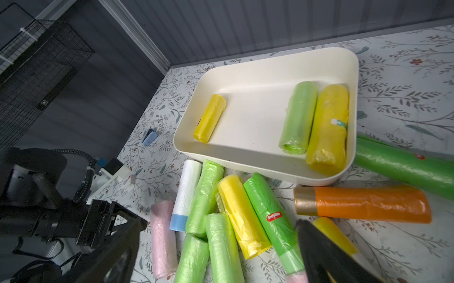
[request] I need the length of the small yellow roll at (325, 155).
A: 16.2cm
B: 9.8cm
[reply] A: 16.2cm
[request] Does the boxed green roll at (268, 208) measure less than 8cm from side to side?
A: Yes
B: No
[reply] A: Yes
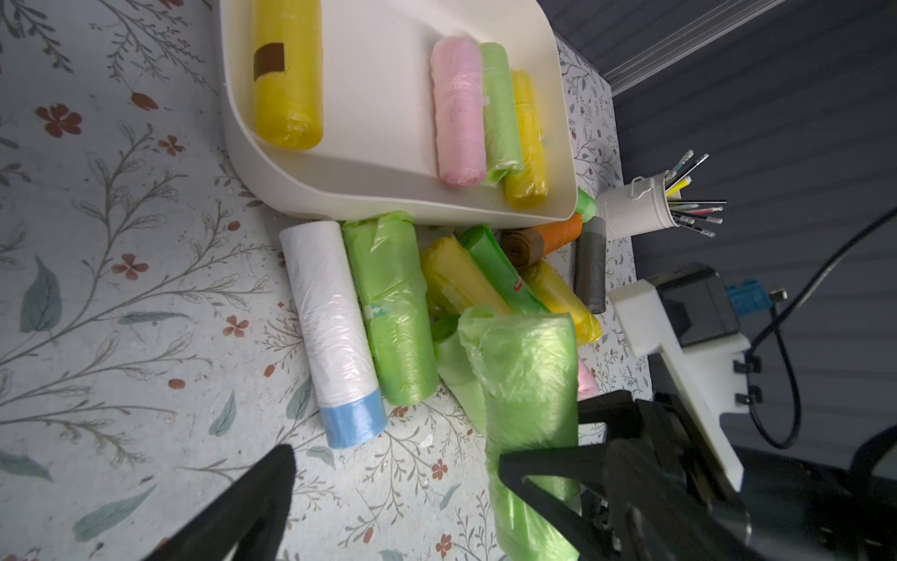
[request] Does the pink roll at (456, 61) measure less than 9cm from side to side?
A: Yes
B: No
[reply] A: Yes
